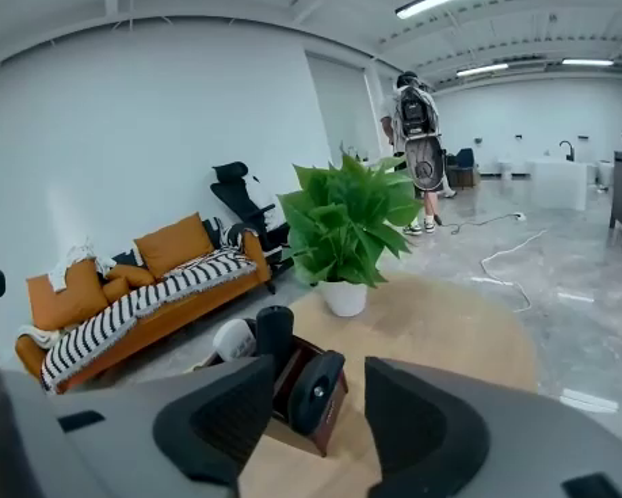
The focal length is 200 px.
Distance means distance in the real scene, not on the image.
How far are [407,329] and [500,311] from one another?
18.9 cm

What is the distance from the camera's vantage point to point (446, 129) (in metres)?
3.973

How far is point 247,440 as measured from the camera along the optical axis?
0.207 feet

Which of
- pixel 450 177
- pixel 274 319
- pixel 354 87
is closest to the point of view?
pixel 274 319

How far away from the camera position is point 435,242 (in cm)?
167.4

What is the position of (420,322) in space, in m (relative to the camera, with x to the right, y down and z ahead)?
(0.203, 0.135, 0.337)

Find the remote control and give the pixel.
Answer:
(315, 390)

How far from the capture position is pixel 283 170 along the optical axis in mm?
2102

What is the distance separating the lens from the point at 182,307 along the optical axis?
1037mm

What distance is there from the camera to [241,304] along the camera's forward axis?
1.472m

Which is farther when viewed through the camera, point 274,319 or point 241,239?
point 241,239

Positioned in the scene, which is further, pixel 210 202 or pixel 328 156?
pixel 328 156

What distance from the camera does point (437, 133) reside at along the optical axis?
1376 mm

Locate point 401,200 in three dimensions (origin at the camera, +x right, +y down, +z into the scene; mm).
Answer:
(115, -63, 244)

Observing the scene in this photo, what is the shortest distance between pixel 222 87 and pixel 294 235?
6.878 feet

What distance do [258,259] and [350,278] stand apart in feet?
3.521

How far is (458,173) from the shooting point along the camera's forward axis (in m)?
3.589

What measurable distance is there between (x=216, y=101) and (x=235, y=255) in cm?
149.5
